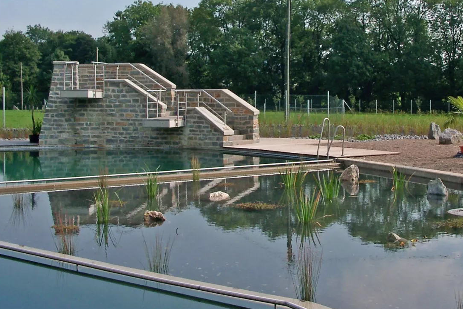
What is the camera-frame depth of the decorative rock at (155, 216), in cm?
788.3
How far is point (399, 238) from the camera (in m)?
6.809
